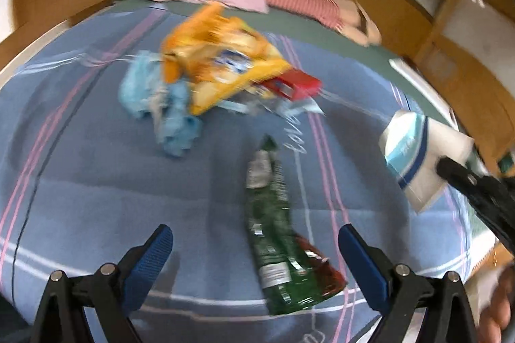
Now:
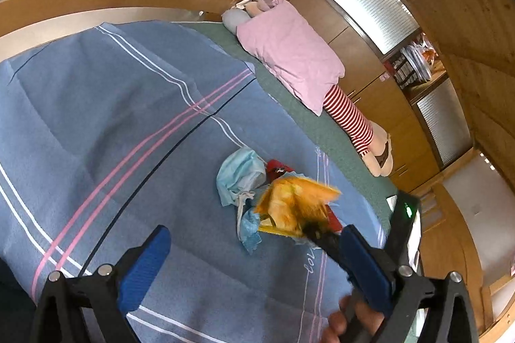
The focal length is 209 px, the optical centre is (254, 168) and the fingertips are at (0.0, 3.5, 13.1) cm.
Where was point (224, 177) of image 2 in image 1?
[127, 91]
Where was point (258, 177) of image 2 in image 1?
[165, 68]
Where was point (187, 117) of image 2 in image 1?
[90, 73]
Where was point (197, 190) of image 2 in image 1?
[105, 121]
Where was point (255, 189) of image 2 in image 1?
[171, 85]
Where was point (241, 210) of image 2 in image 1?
[157, 112]
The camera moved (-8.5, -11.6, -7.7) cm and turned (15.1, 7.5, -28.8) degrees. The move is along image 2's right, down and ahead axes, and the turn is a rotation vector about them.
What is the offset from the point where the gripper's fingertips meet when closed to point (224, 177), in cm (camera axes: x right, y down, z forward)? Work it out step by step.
Same point in image 1: (127, 91)
Lens distortion: too large to triangulate
Depth by eye ≈ 28.0 cm
Right of the camera = (x − centre x) × depth ÷ focal length = (224 − 254) × 28.0 ÷ 209 = -4.0 cm
Down from the camera = (y − centre y) × depth ÷ focal length = (177 − 168) × 28.0 ÷ 209 = 1.2 cm
Offset = (right, down, depth) − fingertips = (-4.0, 1.2, 28.0) − (0.0, 3.5, 13.1) = (-4.0, -2.3, 14.9) cm
Between the fingers? no
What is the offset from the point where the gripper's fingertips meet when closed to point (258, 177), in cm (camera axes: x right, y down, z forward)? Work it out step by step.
Same point in image 1: (165, 68)
Lens distortion: too large to triangulate
Depth by eye ≈ 28.6 cm
Right of the camera = (x − centre x) × depth ÷ focal length = (258 − 254) × 28.6 ÷ 209 = 0.5 cm
Down from the camera = (y − centre y) × depth ÷ focal length = (177 − 168) × 28.6 ÷ 209 = 1.2 cm
Offset = (right, down, depth) − fingertips = (0.5, 1.2, 28.6) − (0.0, 3.5, 13.1) = (0.5, -2.3, 15.5) cm
Between the fingers? no
